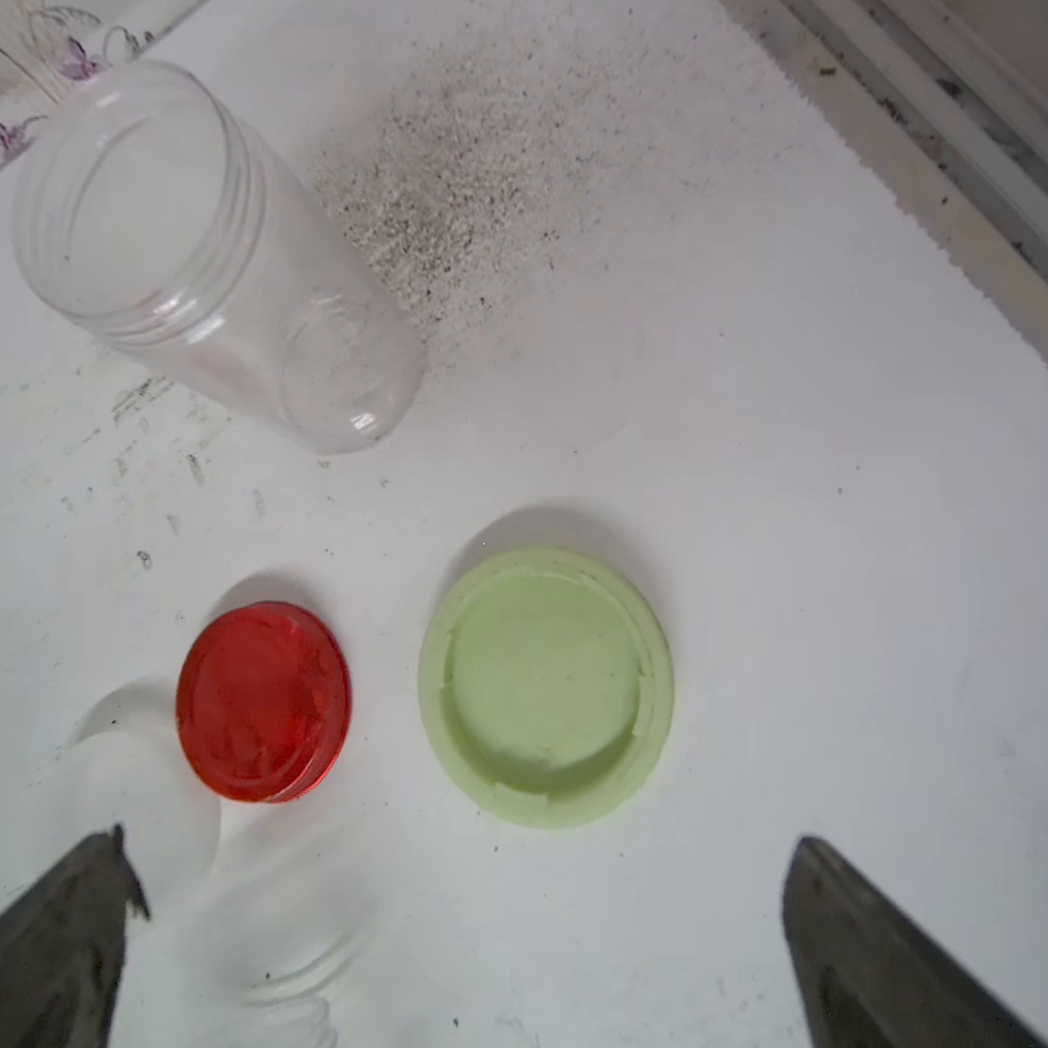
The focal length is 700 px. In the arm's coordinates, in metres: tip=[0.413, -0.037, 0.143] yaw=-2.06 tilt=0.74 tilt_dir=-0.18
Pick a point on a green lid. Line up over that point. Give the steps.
Green lid: pixel (543, 672)
Spot straight below the gripper: (567, 756)
Offset right in the picture ~ -0.006 m
Offset up in the picture ~ 0.025 m
Picture right, in the arm's axes = (cos(yaw), sin(yaw)) = (cos(-2.06), sin(-2.06)) = (-0.470, -0.883)
Picture up, in the arm's axes = (-sin(yaw), cos(yaw)) = (0.883, -0.470)
Move = offset right * picture right + offset up * picture up = -0.006 * (-0.470, -0.883) + 0.025 * (0.883, -0.470) = (0.025, -0.006) m
Goal = tip + move = (0.413, -0.037) + (0.025, -0.006) = (0.438, -0.043) m
Length of the move = sqrt(0.025**2 + (-0.006)**2) = 0.026 m
Already lined up (within 0.02 m)? 0.026 >= 0.02, so no
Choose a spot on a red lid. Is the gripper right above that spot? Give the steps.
Red lid: pixel (260, 702)
Spot straight below the gripper: (567, 756)
Offset right in the picture ~ -0.104 m
Offset up in the picture ~ 0.014 m
Picture right, in the arm's axes = (cos(yaw), sin(yaw)) = (cos(-2.06), sin(-2.06)) = (-0.470, -0.883)
Picture up, in the arm's axes = (-sin(yaw), cos(yaw)) = (0.883, -0.470)
Move = offset right * picture right + offset up * picture up = -0.104 * (-0.470, -0.883) + 0.014 * (0.883, -0.470) = (0.061, 0.085) m
Goal = tip + move = (0.413, -0.037) + (0.061, 0.085) = (0.474, 0.048) m
Length of the move = sqrt(0.061**2 + 0.085**2) = 0.105 m
Lined up (within 0.02 m)? 0.105 >= 0.02, so no
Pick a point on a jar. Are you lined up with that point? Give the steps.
Jar: pixel (177, 244)
Spot straight below the gripper: (567, 756)
Offset right in the picture ~ -0.072 m
Offset up in the picture ~ 0.114 m
Picture right, in the arm's axes = (cos(yaw), sin(yaw)) = (cos(-2.06), sin(-2.06)) = (-0.470, -0.883)
Picture up, in the arm's axes = (-sin(yaw), cos(yaw)) = (0.883, -0.470)
Move = offset right * picture right + offset up * picture up = -0.072 * (-0.470, -0.883) + 0.114 * (0.883, -0.470) = (0.135, 0.010) m
Goal = tip + move = (0.413, -0.037) + (0.135, 0.010) = (0.548, -0.027) m
Length of the move = sqrt(0.135**2 + 0.010**2) = 0.135 m
Lined up (within 0.02 m)? 0.135 >= 0.02, so no
